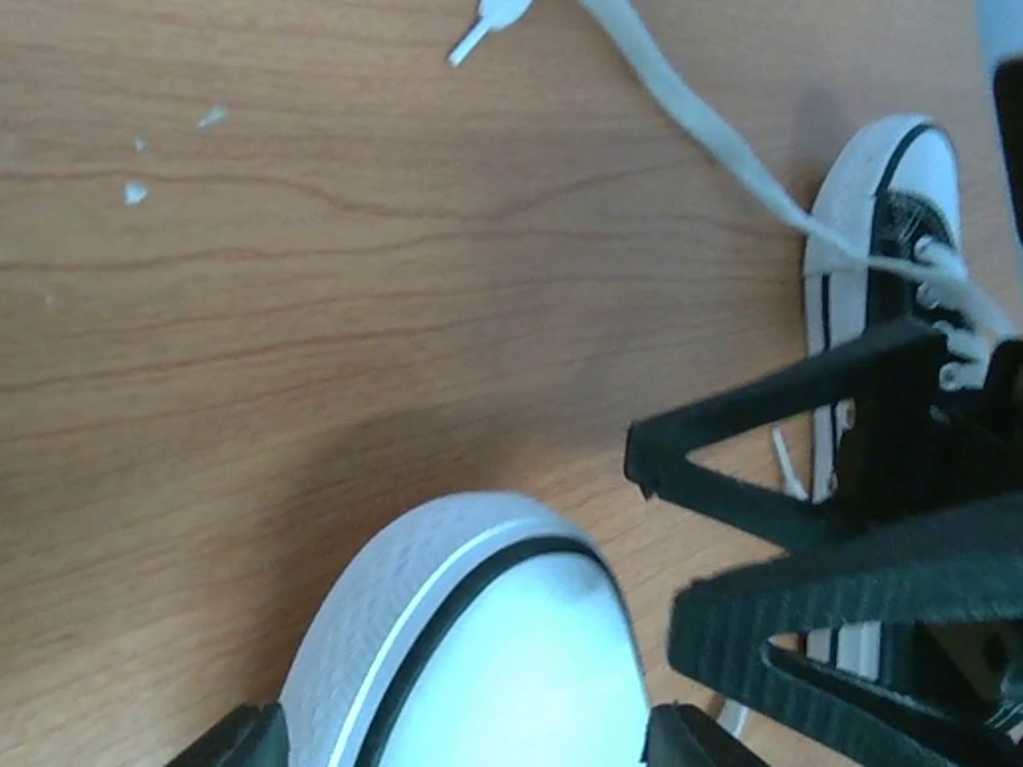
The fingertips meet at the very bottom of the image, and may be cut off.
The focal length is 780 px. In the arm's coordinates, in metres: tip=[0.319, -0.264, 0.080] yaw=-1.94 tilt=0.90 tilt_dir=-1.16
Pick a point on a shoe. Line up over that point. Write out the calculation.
Shoe: pixel (463, 698)
Going straight down, the gripper lands at: (314, 716)
Error right in the image ≈ 0.023 m
Error up in the image ≈ 0.001 m
Image right, in the arm's axes = (cos(yaw), sin(yaw)) = (cos(-1.94), sin(-1.94)) = (-0.361, -0.933)
Image up, in the arm's axes = (-sin(yaw), cos(yaw)) = (0.933, -0.361)
Move = error right · image right + error up · image up = 0.023 · (-0.361, -0.933) + 0.001 · (0.933, -0.361) = (-0.007, -0.022) m
Goal = tip + move = (0.319, -0.264) + (-0.007, -0.022) = (0.312, -0.286) m
Length of the move = √((-0.007)² + (-0.022)²) = 0.023 m
Lined up already (within 0.02 m)? 0.023 ≥ 0.02, so no
